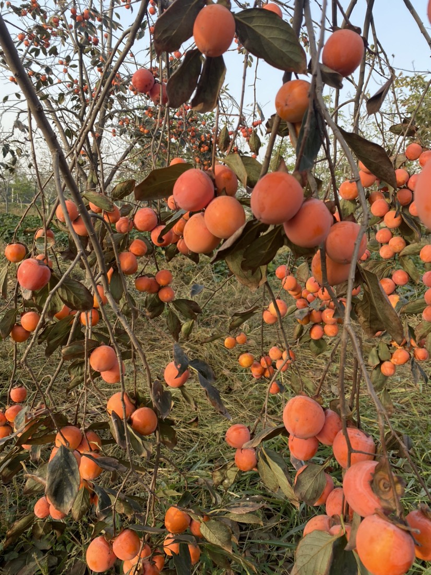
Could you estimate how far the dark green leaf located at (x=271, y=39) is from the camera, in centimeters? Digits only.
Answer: 52.0
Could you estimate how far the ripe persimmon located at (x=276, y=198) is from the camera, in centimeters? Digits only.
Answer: 46.2
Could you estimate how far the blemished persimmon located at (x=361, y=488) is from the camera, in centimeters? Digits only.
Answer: 45.2
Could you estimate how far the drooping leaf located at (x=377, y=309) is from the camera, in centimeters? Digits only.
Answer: 53.9
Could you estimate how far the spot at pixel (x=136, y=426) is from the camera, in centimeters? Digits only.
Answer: 76.4
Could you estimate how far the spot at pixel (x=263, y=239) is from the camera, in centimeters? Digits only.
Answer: 52.7
